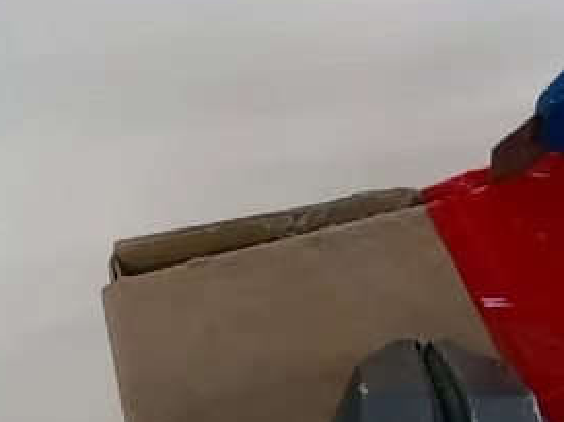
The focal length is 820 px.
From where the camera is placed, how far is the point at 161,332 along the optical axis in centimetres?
11.4

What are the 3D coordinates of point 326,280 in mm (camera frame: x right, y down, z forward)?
(6, 10, 116)

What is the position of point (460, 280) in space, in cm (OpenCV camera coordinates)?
(2.6, 1.0, 11.5)

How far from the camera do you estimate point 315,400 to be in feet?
0.331

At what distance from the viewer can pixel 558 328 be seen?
0.108 m

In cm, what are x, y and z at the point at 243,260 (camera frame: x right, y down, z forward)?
(-0.5, 0.7, 11.9)

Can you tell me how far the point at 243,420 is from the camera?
0.330 feet

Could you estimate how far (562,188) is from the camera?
0.417 ft

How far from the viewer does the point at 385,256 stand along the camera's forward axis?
0.119m

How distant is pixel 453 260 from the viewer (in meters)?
0.118

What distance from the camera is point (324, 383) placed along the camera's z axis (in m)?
0.103

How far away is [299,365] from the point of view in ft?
0.347
